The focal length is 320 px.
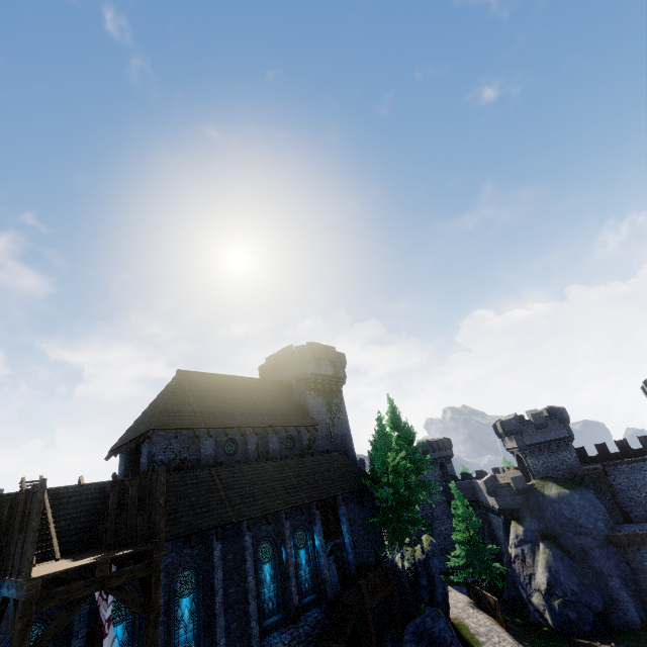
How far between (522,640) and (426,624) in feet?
42.8

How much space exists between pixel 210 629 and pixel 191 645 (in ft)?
3.26

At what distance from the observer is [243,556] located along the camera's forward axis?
60.7 ft

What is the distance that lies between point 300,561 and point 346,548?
4534mm

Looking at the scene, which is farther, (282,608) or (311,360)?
(311,360)

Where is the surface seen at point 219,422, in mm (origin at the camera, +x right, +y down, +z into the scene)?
(-7733, 7355, 24141)

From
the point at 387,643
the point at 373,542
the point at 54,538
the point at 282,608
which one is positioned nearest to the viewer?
the point at 54,538

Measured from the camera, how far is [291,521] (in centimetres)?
2188

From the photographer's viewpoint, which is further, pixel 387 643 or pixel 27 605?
pixel 387 643

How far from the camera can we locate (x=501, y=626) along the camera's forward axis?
91.7ft

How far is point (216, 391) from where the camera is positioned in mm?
27203

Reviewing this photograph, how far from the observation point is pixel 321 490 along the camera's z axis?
24.6 m

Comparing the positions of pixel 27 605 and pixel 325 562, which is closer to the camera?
pixel 27 605

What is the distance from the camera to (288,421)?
95.6ft

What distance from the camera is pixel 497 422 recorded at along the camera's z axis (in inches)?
1631

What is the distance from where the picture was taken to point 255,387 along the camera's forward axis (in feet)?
102

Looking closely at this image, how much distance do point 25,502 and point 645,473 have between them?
1926 inches

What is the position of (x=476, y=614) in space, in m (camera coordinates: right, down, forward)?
(13.97, 26.52, 29.52)

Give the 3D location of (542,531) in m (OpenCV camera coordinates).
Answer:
(21.65, 20.55, 32.00)

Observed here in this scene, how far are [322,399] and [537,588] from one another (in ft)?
85.7

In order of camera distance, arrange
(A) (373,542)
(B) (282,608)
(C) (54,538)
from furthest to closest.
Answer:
(A) (373,542) > (B) (282,608) > (C) (54,538)

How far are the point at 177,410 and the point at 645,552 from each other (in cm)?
4007

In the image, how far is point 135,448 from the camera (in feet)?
74.6
